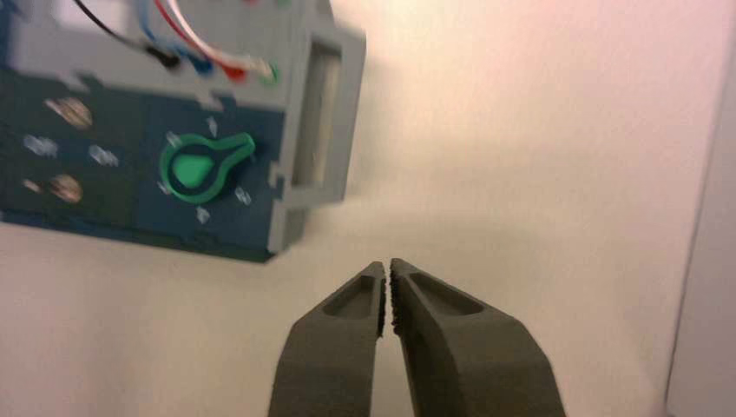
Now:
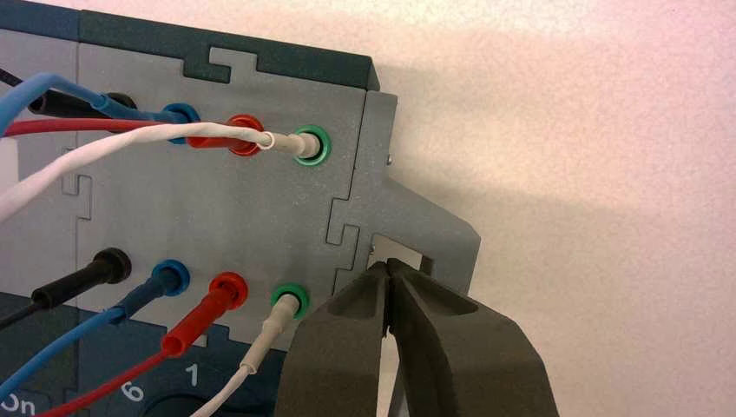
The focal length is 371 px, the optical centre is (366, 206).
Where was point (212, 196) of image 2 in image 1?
[231, 22]
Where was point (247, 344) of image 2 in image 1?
[246, 105]
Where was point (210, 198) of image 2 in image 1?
[230, 23]
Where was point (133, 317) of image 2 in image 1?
[183, 93]
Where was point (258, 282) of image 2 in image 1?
[253, 67]
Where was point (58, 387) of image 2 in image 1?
[134, 141]
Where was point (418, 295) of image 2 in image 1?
on the gripper
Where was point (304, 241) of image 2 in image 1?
[277, 43]
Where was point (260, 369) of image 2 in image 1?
[252, 119]
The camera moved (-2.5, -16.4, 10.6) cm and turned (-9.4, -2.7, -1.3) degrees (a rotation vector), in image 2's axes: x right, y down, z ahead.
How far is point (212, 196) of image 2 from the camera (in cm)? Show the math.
Same point in image 1: (231, 22)
Lens distortion: small
With the camera's turn undone = (231, 22) rotated by (9.4, 2.7, 1.3) degrees = (243, -61)
Shift in y = -61 − 196 = -257 px
Pixels from centre = -61 − 206 = -267 px
Depth = (focal length × move down − pixels from centre × move ahead) ÷ shift = (371 × (-16.4) − (-267) × 10.6) ÷ (-257) = (-6084.4 − (-2830.2)) ÷ (-257) = -3254.2 ÷ (-257) = 12.7 cm
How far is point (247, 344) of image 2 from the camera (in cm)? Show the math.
Same point in image 1: (246, 105)
Lens distortion: small
With the camera's turn undone = (246, 105) rotated by (9.4, 2.7, 1.3) degrees = (261, 35)
Shift in y = 35 − 344 = -309 px
Pixels from centre = 35 − 206 = -171 px
Depth = (focal length × move down − pixels from centre × move ahead) ÷ shift = (371 × (-16.4) − (-171) × 10.6) ÷ (-309) = (-6084.4 − (-1812.6)) ÷ (-309) = -4271.8 ÷ (-309) = 13.8 cm
